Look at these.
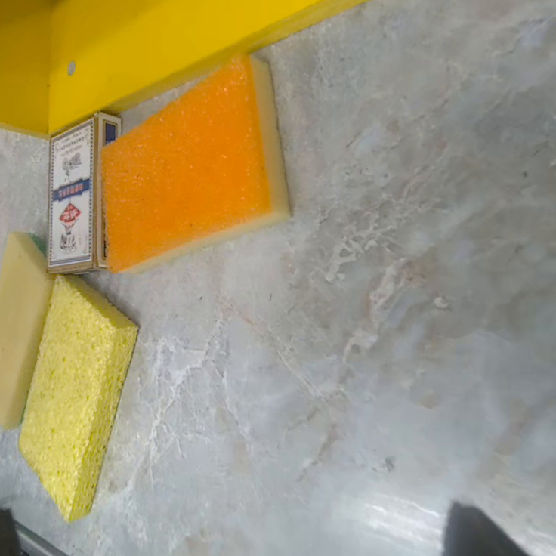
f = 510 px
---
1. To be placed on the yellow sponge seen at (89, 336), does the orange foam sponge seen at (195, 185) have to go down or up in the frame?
down
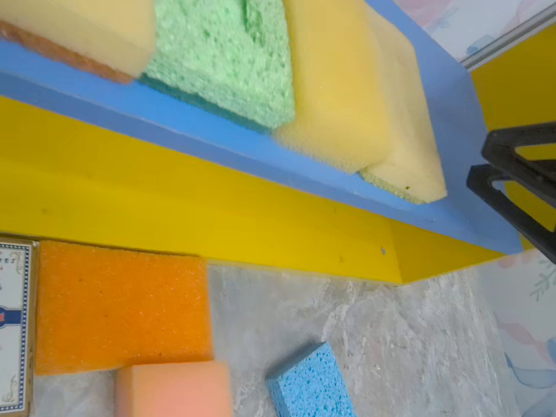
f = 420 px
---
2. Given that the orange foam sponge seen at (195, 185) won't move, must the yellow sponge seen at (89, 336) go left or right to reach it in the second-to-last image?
right
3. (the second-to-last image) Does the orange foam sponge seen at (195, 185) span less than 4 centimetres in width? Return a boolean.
False
